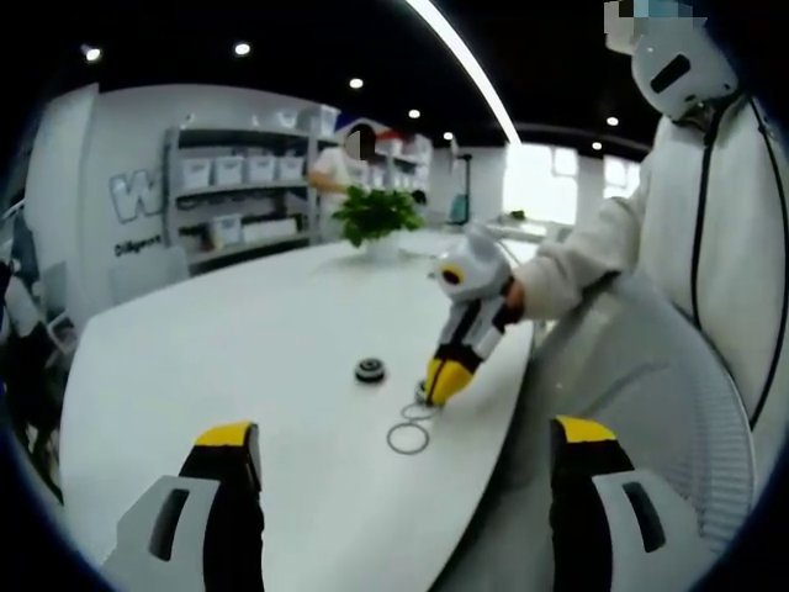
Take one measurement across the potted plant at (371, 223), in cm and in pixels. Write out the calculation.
Actual size ≈ 26.9 cm
Edges: (353, 245), (398, 192)
Size in the image = sqrt((398 - 353)^2 + (245 - 192)^2) = 70 px
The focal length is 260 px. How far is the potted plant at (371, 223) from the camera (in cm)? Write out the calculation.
Depth = focal length * actual size / size in the image = 260 * 26.9 / 70 = 99.9 cm
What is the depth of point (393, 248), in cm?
101.3
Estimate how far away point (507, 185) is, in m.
4.703
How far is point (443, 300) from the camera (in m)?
0.638
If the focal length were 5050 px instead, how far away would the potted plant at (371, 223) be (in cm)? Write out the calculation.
Depth = focal length * actual size / size in the image = 5050 * 26.9 / 70 = 1940.6 cm
